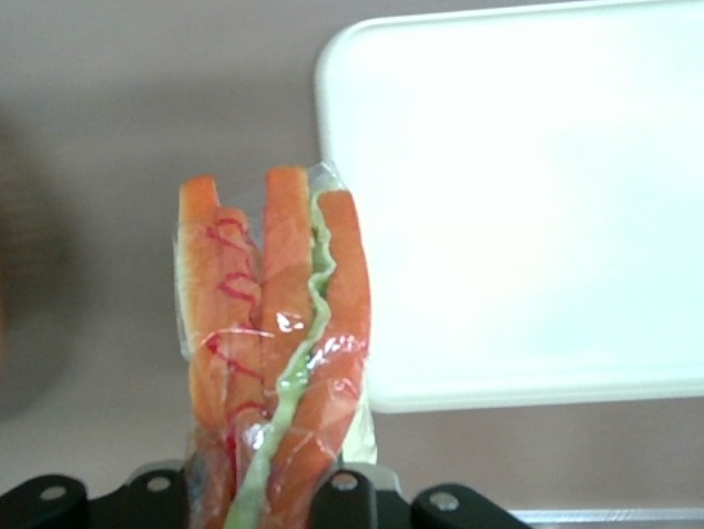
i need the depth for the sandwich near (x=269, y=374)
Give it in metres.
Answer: 0.134 m
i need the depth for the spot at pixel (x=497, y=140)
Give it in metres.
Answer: 0.366 m
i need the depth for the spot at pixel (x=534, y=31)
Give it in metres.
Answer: 0.341 m
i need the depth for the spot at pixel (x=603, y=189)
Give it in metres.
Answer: 0.379 m
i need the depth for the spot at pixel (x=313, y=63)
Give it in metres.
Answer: 0.348 m
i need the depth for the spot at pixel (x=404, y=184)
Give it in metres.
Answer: 0.376 m
